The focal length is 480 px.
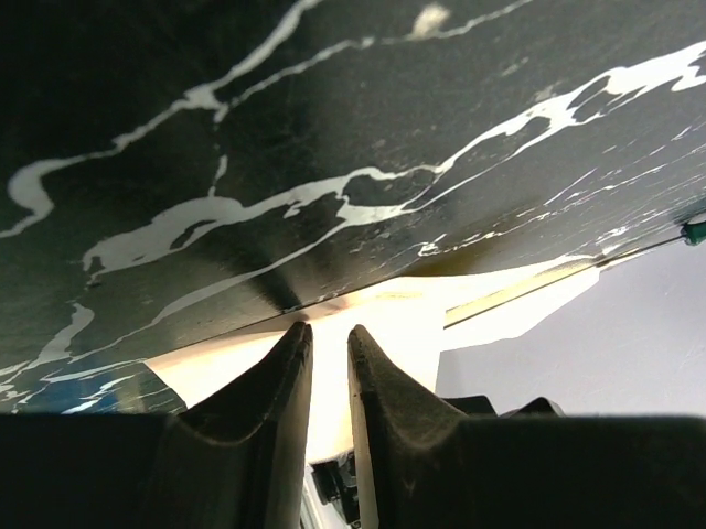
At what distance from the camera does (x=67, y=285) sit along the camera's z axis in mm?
60

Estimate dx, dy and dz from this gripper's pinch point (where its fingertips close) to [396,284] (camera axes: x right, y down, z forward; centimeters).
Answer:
(2.2, -1.3, 0.0)

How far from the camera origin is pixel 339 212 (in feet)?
0.24

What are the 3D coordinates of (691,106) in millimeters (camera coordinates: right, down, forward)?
(65, -30, 93)

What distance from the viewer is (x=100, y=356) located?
97 millimetres

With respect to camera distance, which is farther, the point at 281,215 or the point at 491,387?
the point at 491,387

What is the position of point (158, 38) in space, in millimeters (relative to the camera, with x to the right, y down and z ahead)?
(-13, -15, 31)

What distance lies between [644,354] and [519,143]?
771mm

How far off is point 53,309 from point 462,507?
61 mm

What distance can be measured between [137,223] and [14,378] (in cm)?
6.0

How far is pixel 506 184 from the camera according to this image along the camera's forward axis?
3.70 inches

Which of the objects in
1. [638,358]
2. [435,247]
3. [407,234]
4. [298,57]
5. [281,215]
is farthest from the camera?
[638,358]

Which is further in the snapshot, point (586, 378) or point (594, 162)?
point (586, 378)

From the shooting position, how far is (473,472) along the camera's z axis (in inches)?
1.24

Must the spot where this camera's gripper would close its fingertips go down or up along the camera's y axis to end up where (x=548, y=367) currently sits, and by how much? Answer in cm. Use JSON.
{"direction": "down", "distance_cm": 14.3}

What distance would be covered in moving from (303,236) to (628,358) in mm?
781

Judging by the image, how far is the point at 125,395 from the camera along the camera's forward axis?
0.15 m

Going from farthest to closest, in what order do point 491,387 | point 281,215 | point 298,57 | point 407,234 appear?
point 491,387, point 407,234, point 281,215, point 298,57

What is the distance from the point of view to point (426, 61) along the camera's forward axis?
0.150 ft

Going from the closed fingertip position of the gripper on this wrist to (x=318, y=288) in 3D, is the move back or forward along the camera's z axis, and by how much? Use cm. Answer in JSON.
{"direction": "back", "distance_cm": 3.4}

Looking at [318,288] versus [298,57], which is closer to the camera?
[298,57]

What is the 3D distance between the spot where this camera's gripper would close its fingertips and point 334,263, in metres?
0.05

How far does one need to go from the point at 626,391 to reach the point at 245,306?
771 millimetres

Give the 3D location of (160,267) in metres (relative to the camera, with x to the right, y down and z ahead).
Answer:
(-0.027, 0.000, 0.066)

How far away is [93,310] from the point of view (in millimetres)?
72

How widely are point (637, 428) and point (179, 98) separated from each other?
0.04m

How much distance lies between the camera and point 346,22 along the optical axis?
0.121ft
